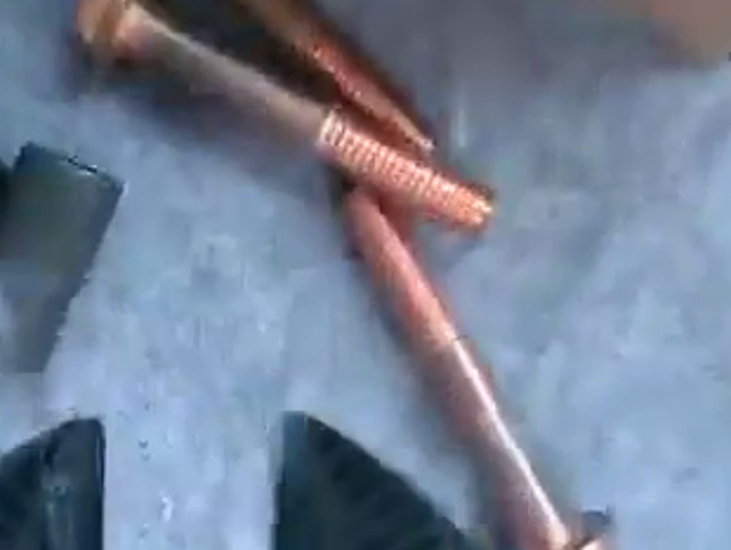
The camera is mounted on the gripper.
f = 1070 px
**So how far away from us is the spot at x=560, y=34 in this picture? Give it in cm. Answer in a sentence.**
In camera coordinates, the spot at x=560, y=34 has a depth of 18.5 cm.

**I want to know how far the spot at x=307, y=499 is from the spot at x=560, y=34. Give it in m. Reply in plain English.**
Straight-line distance, the spot at x=307, y=499 to the spot at x=560, y=34: 0.103 m.

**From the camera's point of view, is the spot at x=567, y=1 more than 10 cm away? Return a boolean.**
true

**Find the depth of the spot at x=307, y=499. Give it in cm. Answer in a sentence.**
The estimated depth of the spot at x=307, y=499 from the camera is 11.3 cm.

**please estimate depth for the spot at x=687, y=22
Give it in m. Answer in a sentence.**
Measured from the camera, the spot at x=687, y=22 is 0.178 m away.

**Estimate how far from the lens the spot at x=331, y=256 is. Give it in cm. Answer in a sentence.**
The depth of the spot at x=331, y=256 is 18.3 cm.

